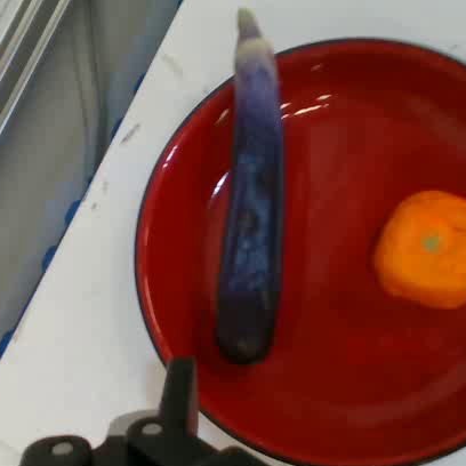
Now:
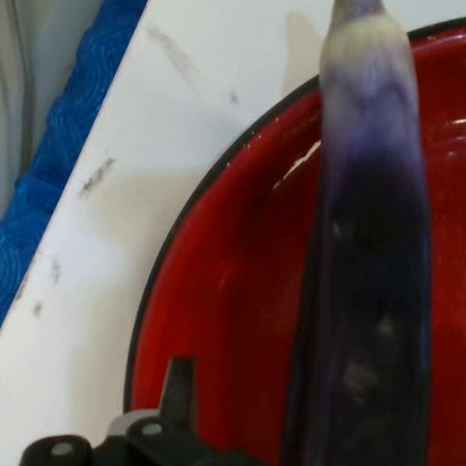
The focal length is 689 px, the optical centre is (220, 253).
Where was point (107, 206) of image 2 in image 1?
[135, 150]
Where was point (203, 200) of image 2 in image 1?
[179, 135]
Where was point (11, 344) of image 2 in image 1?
[79, 226]
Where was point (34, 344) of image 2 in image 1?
[91, 226]
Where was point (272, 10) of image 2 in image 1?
[227, 44]
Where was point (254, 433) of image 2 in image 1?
[206, 269]
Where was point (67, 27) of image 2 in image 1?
[132, 75]
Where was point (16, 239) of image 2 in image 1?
hidden
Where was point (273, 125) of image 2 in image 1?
[215, 97]
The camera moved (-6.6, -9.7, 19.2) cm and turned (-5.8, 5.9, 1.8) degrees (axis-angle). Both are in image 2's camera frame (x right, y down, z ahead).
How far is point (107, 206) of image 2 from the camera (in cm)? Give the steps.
Match in image 1: (135, 150)
Lens distortion: small
Corrected for the turn = (135, 150) rotated by (5.8, -5.9, -1.8) degrees = (55, 79)
Disparity in y = 79 − 206 = -127 px
Pixels from centre = 79 − 253 = -174 px
Depth = (focal length × move down − pixels from centre × move ahead) ÷ disparity = (689 × (-9.7) − (-174) × 19.2) ÷ (-127) = (-6683.3 − (-3340.8)) ÷ (-127) = -3342.5 ÷ (-127) = 26.3 cm
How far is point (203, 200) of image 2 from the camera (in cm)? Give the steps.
Match in image 1: (179, 135)
Lens distortion: small
Corrected for the turn = (179, 135) rotated by (5.8, -5.9, -1.8) degrees = (100, 62)
Disparity in y = 62 − 200 = -138 px
Pixels from centre = 62 − 253 = -191 px
Depth = (focal length × move down − pixels from centre × move ahead) ÷ disparity = (689 × (-9.7) − (-191) × 19.2) ÷ (-138) = (-6683.3 − (-3667.2)) ÷ (-138) = -3016.1 ÷ (-138) = 21.9 cm
